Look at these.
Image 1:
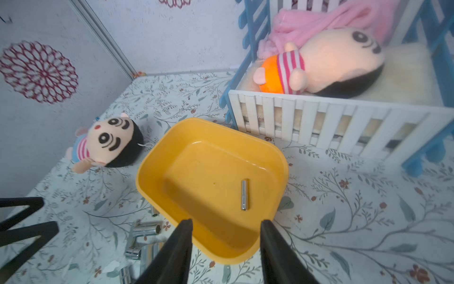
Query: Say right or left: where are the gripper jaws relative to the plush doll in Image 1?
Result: left
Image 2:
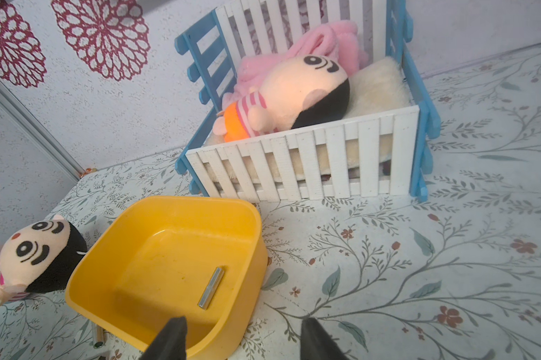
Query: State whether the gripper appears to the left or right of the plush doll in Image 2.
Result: right
